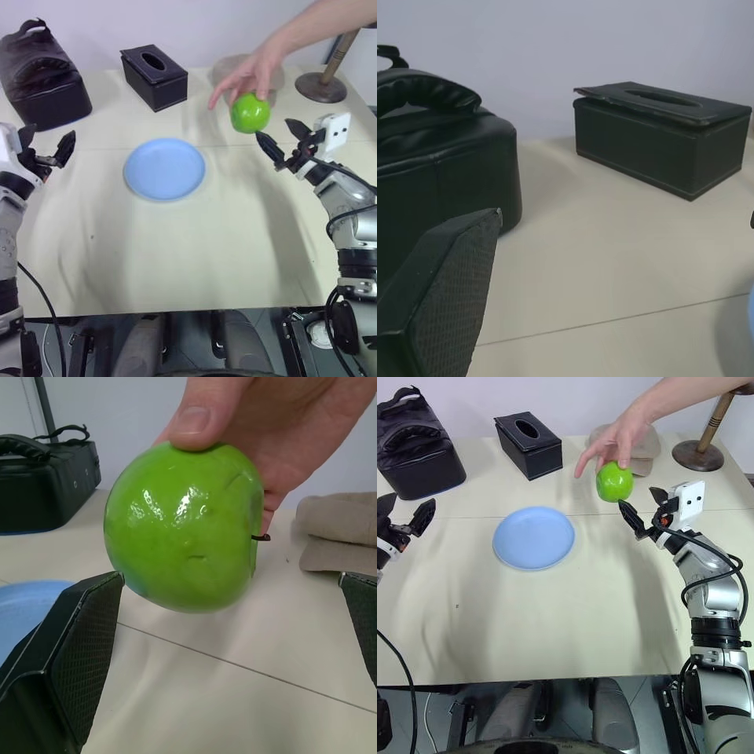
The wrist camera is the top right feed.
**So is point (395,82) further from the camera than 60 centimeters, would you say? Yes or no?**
No

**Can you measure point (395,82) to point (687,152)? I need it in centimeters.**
28.4 centimeters

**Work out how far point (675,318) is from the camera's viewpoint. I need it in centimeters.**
25.8 centimeters

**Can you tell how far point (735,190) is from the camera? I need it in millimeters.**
431 millimeters

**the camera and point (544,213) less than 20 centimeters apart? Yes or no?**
No

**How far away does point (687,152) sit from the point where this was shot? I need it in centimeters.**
39.4 centimeters

